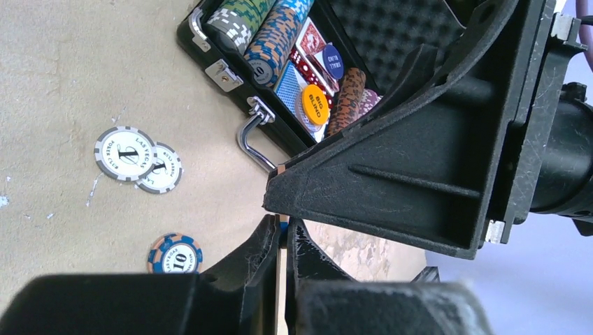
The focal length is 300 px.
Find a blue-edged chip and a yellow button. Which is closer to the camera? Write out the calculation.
Blue-edged chip: pixel (175, 257), depth ≈ 22.5 cm
Yellow button: pixel (315, 107), depth ≈ 35.0 cm
Compare the depths: 22.5 < 35.0
Closer: blue-edged chip
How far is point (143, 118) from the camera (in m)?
0.23
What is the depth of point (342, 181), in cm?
12.0
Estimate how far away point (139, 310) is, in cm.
3.1
